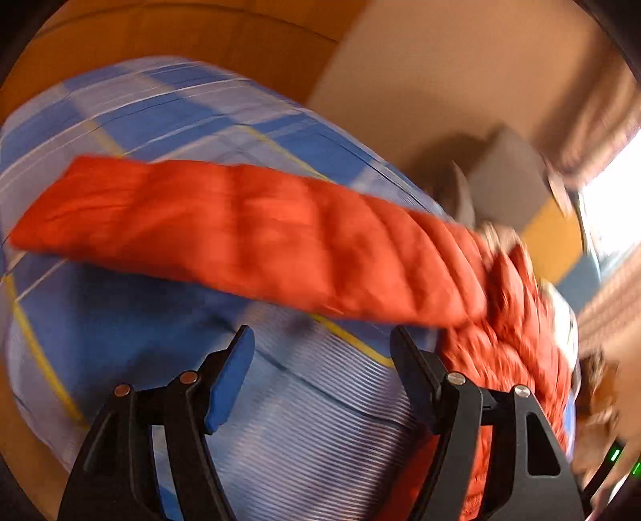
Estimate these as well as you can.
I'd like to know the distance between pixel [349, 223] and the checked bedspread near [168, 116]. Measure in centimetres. 27.0
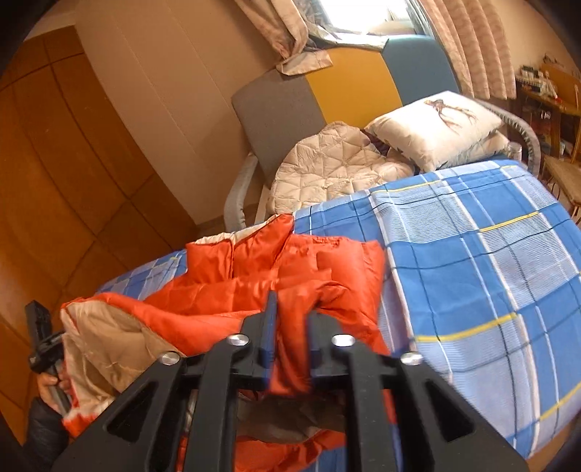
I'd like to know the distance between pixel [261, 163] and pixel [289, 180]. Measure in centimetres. 29.3
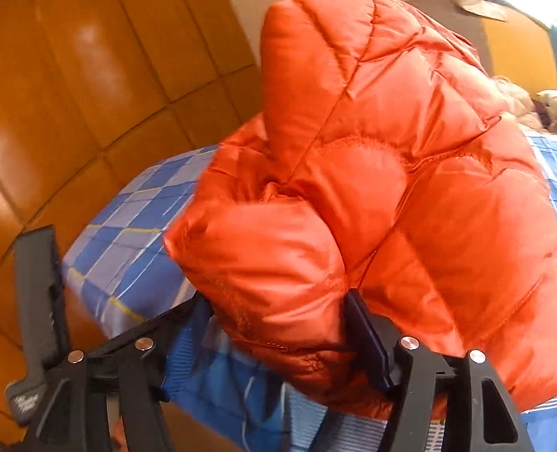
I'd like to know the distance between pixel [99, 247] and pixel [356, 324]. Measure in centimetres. 52.7
